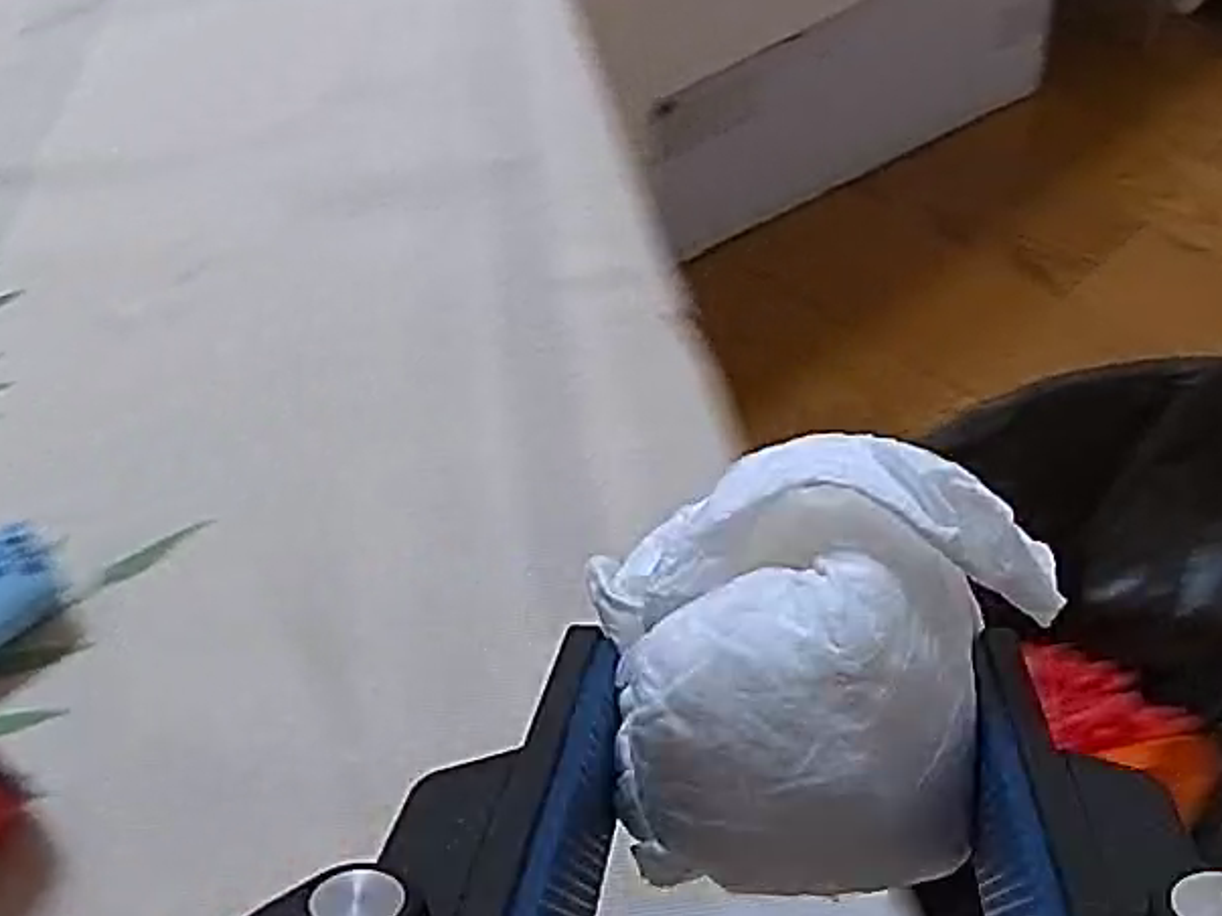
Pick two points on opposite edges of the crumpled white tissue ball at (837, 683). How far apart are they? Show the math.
Actual span: about 4.1 cm
Edges: (807, 436), (863, 893)
Apparent span = sqrt((863 - 807)^2 + (893 - 436)^2) = 460 px
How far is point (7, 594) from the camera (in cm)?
17.0
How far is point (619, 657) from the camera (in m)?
0.108
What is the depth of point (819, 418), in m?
1.137
